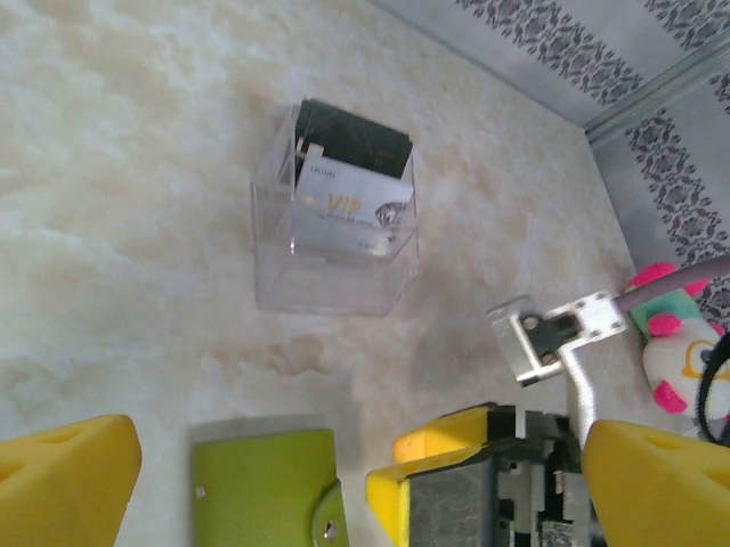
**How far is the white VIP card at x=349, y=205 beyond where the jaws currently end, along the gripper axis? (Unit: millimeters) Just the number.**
227

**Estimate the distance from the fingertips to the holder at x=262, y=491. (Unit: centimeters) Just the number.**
16.3

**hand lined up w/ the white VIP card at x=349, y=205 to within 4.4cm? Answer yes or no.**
Yes.

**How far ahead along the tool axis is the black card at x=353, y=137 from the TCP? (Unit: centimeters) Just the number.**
24.5

